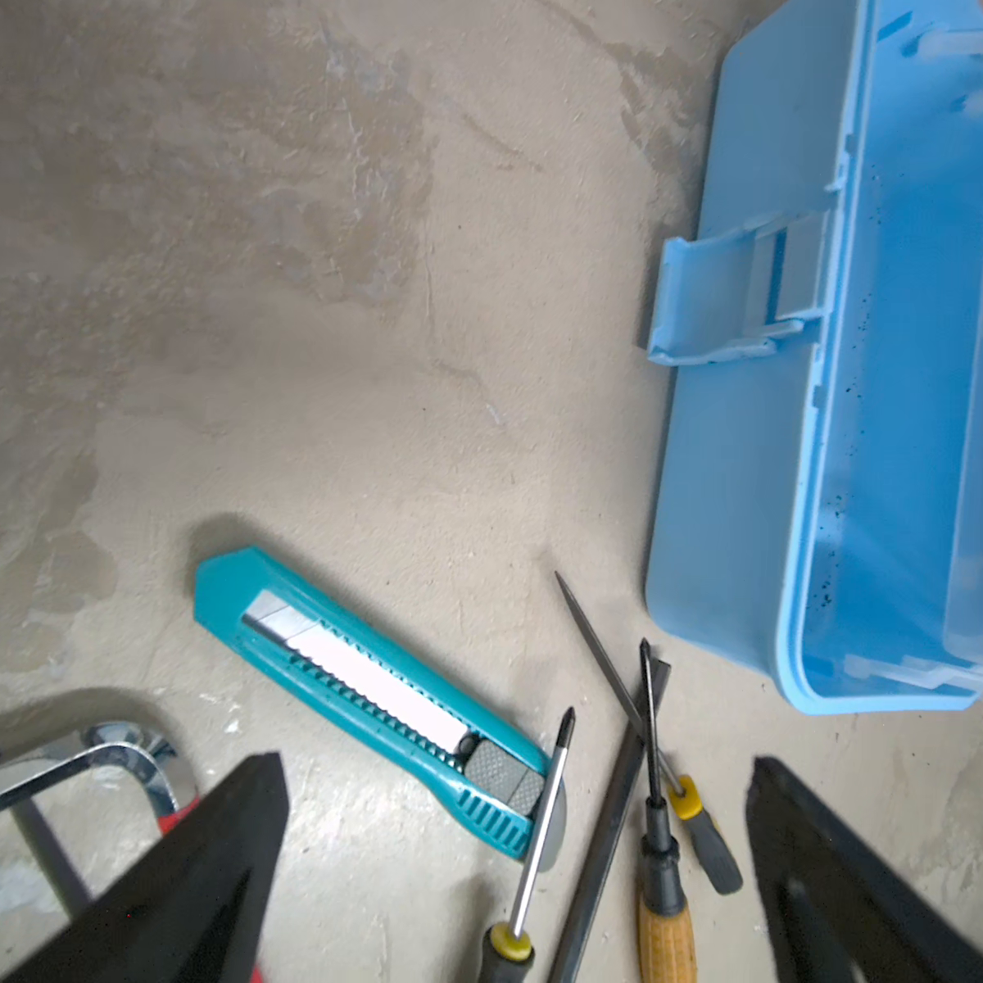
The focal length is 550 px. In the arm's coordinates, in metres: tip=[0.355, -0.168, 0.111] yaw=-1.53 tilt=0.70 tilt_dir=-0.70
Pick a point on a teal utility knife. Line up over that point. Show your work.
Teal utility knife: pixel (353, 672)
Where the gripper would land: (367, 663)
Error right in the image ≈ -0.004 m
Error up in the image ≈ -0.003 m
Image right, in the arm's axes = (cos(yaw), sin(yaw)) = (cos(-1.53), sin(-1.53)) = (0.041, -0.999)
Image up, in the arm's axes = (-sin(yaw), cos(yaw)) = (0.999, 0.041)
Move = error right × image right + error up × image up = -0.004 × (0.041, -0.999) + (-0.003) × (0.999, 0.041) = (-0.003, 0.004) m
New position = tip + move = (0.355, -0.168) + (-0.003, 0.004) = (0.352, -0.164) m
Length of the move = √((-0.003)² + 0.004²) = 0.005 m
Lined up to begin with (within 0.02 m)? 0.005 < 0.02, so yes
